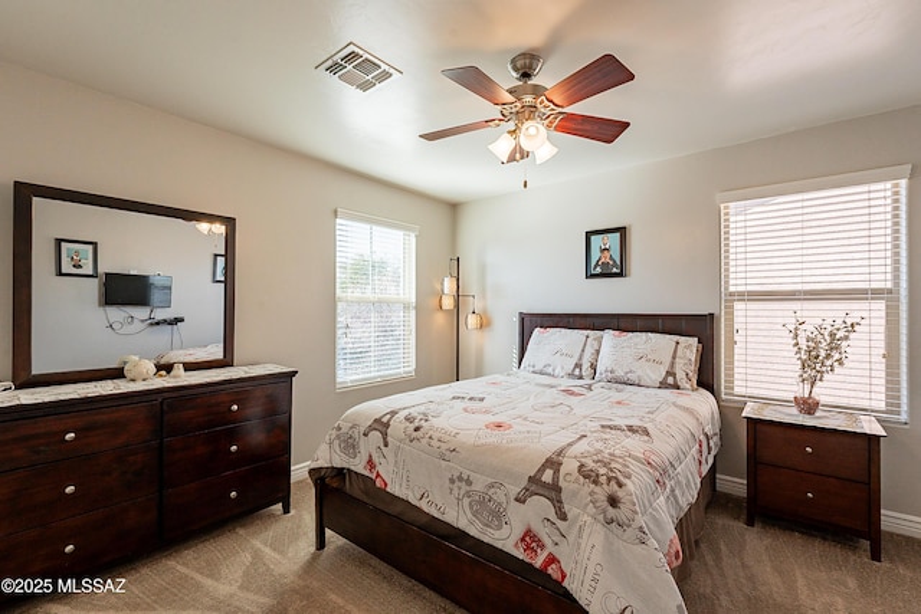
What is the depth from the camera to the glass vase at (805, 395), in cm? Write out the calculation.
Opposite edges: (807, 379), (807, 415)
Real size parallel to the image plane ≈ 22.3 cm
Size in pixels = 415 - 379 = 36 px
Focal length ≈ 420 px
Distance = focal length × real size / size in pixels = 420 × 22.3 / 36 = 260.2 cm
